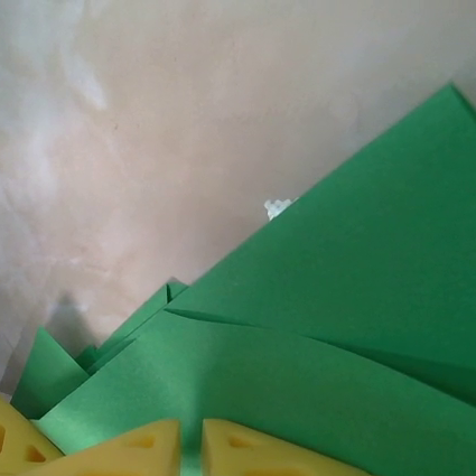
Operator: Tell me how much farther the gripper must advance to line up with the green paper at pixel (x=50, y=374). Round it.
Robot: 3 centimetres
